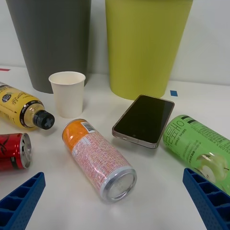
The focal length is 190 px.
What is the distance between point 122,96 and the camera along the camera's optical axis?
1.631ft

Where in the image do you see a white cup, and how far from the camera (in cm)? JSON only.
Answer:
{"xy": [68, 93], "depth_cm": 36.1}

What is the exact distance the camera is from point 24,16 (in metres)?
0.393

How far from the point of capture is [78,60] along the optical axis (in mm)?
488

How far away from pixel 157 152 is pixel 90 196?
0.459ft

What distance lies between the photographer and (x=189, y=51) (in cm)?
57.2

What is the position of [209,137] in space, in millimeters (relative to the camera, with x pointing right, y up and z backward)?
(133, -32, -263)

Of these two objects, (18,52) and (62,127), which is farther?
(18,52)

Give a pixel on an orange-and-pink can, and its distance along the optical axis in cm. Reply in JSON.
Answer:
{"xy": [98, 159], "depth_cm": 23.7}

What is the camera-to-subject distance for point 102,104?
0.464 metres

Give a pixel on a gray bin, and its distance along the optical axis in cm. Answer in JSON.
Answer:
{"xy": [50, 38], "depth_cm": 42.1}

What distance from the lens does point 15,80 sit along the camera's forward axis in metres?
0.564

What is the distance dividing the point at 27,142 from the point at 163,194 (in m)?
0.217

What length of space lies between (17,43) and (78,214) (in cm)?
60.5

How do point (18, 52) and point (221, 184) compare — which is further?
point (18, 52)

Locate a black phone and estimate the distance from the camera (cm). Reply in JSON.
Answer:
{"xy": [143, 119], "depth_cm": 33.8}

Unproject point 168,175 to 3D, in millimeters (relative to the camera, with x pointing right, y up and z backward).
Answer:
(80, -92, -282)

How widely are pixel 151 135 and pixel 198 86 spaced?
37.5 cm

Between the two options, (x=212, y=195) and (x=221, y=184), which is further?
(x=221, y=184)

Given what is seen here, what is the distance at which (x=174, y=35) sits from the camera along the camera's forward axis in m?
0.409

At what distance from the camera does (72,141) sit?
0.277m

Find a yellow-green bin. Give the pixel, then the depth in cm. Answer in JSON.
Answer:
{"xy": [146, 43], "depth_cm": 40.3}
